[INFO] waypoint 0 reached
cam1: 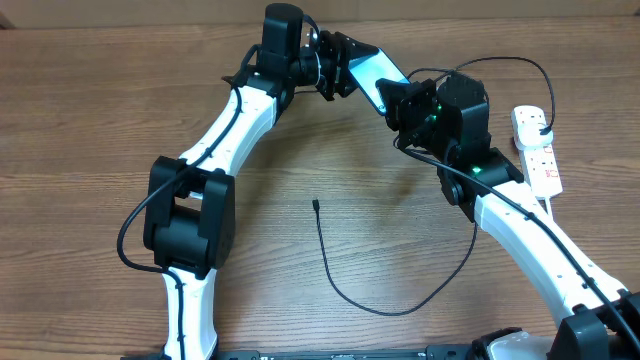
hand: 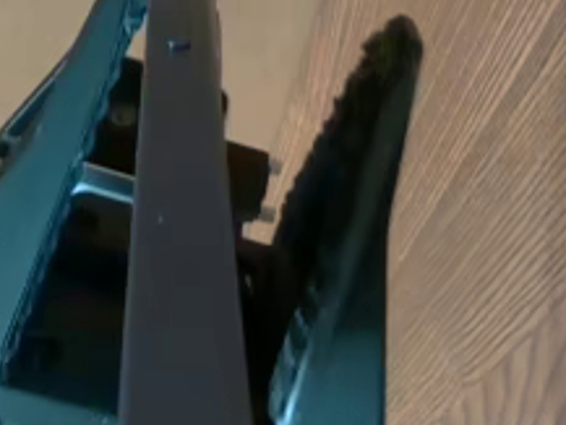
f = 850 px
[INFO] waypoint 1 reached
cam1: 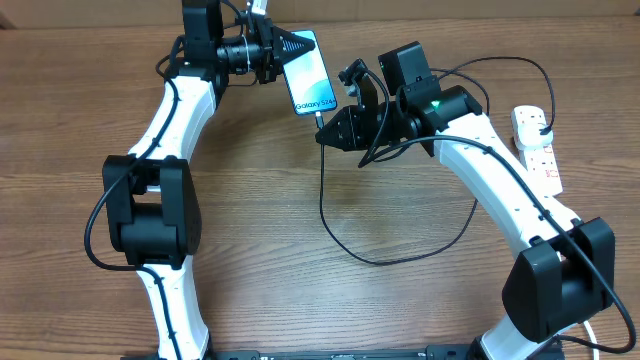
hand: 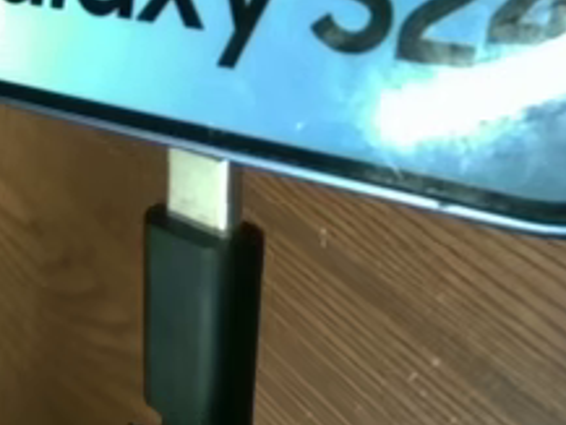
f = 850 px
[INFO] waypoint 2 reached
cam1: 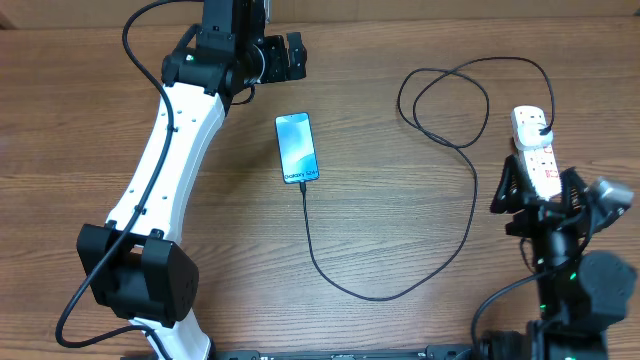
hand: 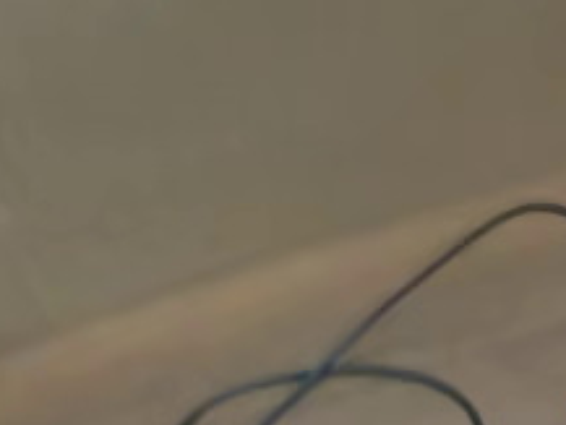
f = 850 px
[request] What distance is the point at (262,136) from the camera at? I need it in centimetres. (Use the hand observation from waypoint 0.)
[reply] 67.1 centimetres
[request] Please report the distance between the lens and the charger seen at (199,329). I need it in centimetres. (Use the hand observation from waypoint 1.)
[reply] 8.3 centimetres
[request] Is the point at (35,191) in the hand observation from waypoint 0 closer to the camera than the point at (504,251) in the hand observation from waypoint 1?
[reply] yes
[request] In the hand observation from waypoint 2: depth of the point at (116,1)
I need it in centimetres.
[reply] 57.5 centimetres
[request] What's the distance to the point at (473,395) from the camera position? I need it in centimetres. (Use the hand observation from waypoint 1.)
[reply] 29.2 centimetres
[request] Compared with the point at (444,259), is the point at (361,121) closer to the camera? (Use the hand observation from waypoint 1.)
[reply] yes
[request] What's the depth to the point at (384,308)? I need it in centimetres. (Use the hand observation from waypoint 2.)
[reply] 59.4 centimetres
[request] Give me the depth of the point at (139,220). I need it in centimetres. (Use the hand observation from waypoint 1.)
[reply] 40.3 centimetres
